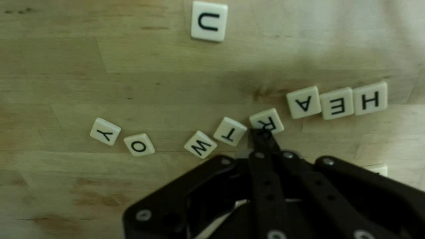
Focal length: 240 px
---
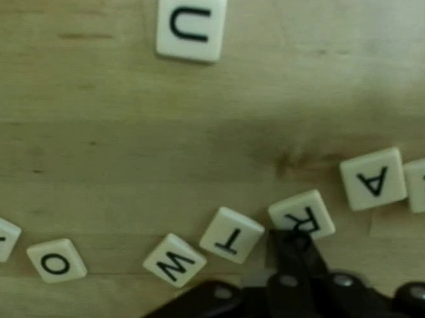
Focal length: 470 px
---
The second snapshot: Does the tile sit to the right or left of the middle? right
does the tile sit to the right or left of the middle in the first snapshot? right
